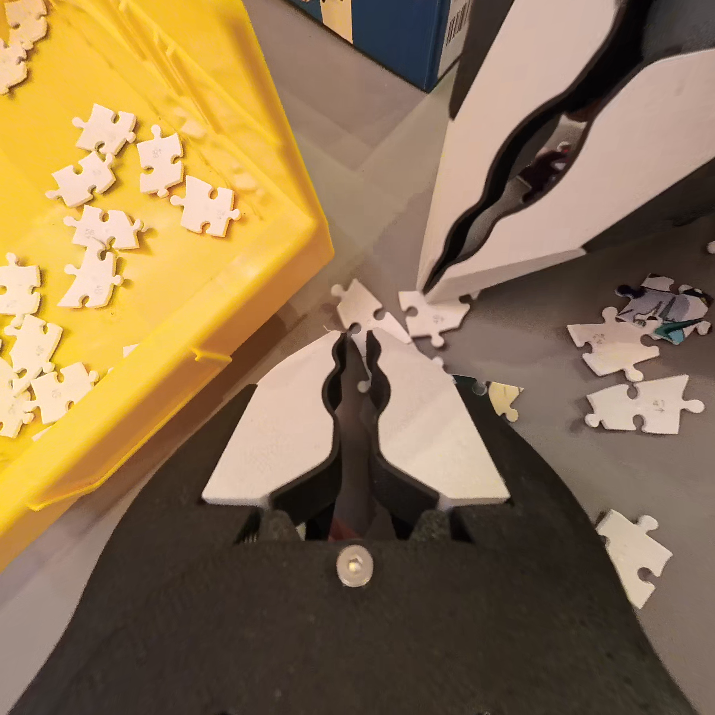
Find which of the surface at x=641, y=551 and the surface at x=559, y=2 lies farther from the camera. the surface at x=641, y=551
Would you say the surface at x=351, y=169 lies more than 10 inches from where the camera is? no
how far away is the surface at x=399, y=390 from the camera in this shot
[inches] 3.6 inches
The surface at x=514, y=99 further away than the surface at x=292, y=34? no
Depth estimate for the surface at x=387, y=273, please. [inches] 5.9 inches
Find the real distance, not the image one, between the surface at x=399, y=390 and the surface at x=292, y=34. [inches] 8.5 inches
